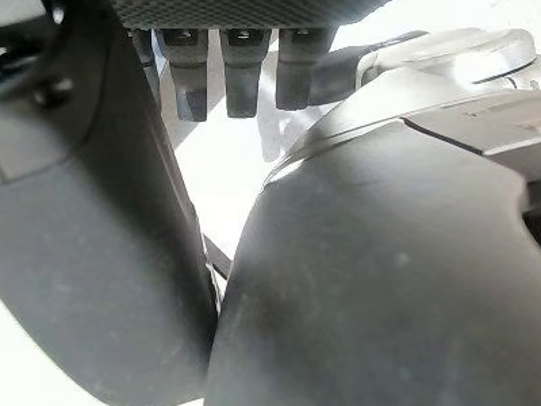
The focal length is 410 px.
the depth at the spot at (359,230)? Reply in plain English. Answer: The spot at (359,230) sits 7.4 cm from the camera.
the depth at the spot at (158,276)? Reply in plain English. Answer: The spot at (158,276) sits 6.8 cm from the camera.
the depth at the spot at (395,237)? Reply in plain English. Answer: The spot at (395,237) sits 6.9 cm from the camera.
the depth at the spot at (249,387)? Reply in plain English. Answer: The spot at (249,387) sits 6.2 cm from the camera.
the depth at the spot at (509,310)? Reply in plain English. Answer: The spot at (509,310) sits 5.6 cm from the camera.
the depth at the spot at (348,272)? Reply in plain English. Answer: The spot at (348,272) sits 6.7 cm from the camera.
